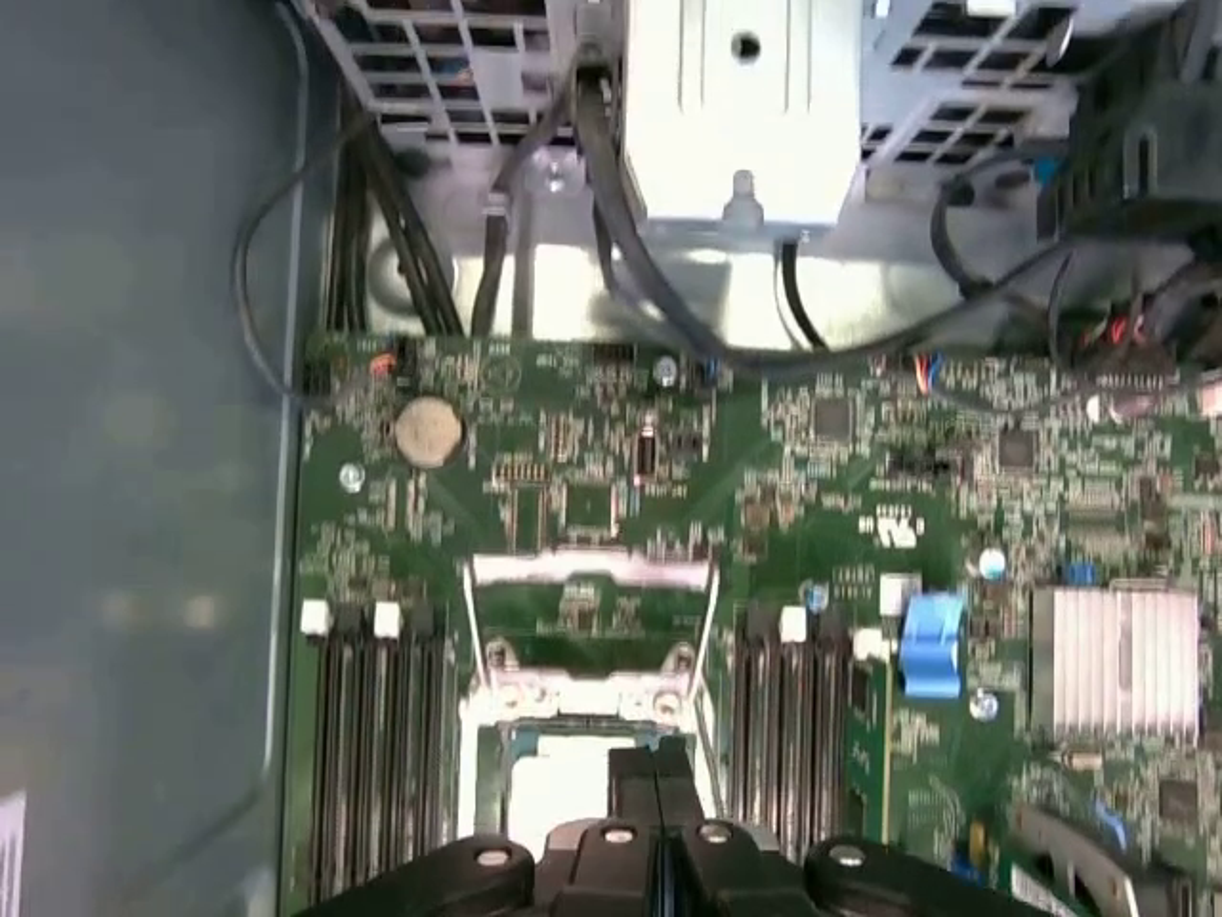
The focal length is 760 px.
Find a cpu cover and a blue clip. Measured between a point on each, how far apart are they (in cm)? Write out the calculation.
Cpu cover: at (594, 562), depth ≈ 22.4 cm
Blue clip: at (930, 640), depth ≈ 22.7 cm
Gap in the image plane ≈ 10.4 cm
Depth gap = 22.7 - 22.4 = 0.3 cm
Distance = √(gap in the image plane² + depth gap²) = √(10.4² + 0.3²) = 10.4 cm
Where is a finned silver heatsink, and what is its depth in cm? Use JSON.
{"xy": [1117, 660], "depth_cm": 22.3}
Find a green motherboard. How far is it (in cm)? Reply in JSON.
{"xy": [841, 480], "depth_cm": 23.3}
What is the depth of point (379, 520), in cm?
23.0
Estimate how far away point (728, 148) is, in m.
0.15
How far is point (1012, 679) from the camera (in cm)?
23.1
